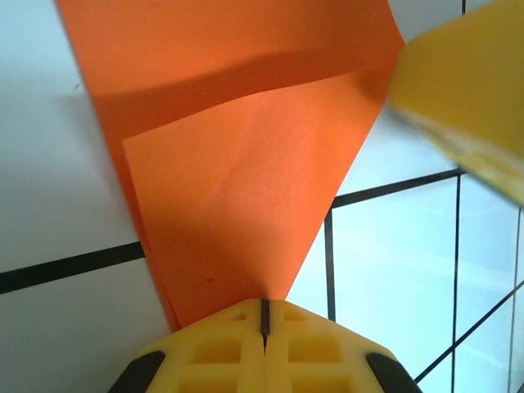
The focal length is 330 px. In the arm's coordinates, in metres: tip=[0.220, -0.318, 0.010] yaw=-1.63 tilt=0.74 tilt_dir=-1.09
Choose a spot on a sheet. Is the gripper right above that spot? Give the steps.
Sheet: at (238, 164)
Spot straight below the gripper: (258, 312)
Offset right in the image ≈ -0.011 m
Offset up in the image ≈ 0.044 m
Image right, in the arm's axes = (cos(yaw), sin(yaw)) = (cos(-1.63), sin(-1.63)) = (-0.059, -0.998)
Image up, in the arm's axes = (-sin(yaw), cos(yaw)) = (0.998, -0.059)
Move = offset right × image right + offset up × image up = -0.011 × (-0.059, -0.998) + 0.044 × (0.998, -0.059) = (0.045, 0.008) m
Goal = tip + move = (0.220, -0.318) + (0.045, 0.008) = (0.265, -0.310) m
Length of the move = √(0.045² + 0.008²) = 0.046 m
Lined up (within 0.02 m)? 0.046 ≥ 0.02, so no
